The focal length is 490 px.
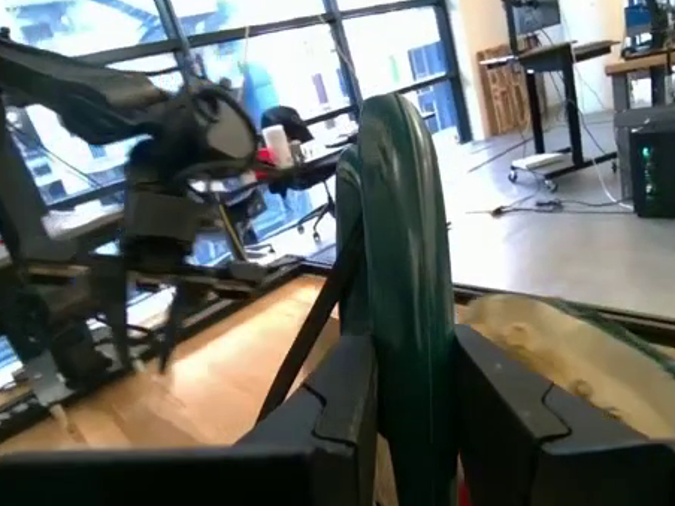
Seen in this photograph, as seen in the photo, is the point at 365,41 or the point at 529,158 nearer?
the point at 529,158

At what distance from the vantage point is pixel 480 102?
4978 mm

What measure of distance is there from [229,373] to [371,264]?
56.6 cm

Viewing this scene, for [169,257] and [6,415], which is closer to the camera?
[169,257]

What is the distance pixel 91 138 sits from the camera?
43.0 cm

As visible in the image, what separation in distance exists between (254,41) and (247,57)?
15.1cm

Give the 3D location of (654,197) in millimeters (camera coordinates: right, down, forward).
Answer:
(1736, -303, 2526)

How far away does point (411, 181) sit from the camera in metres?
0.089

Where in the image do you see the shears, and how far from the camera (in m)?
[402, 355], 0.087 m

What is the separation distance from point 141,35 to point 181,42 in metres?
0.268

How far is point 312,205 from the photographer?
4146 millimetres

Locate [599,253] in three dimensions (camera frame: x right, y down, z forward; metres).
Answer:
(1.339, 0.000, 2.382)

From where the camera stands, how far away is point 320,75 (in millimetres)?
4269

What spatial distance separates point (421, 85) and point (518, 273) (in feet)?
10.102

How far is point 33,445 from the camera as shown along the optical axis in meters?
0.593

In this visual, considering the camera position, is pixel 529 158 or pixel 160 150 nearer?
pixel 160 150

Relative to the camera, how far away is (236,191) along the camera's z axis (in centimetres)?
243.9

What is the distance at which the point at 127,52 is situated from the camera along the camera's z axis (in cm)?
342.2
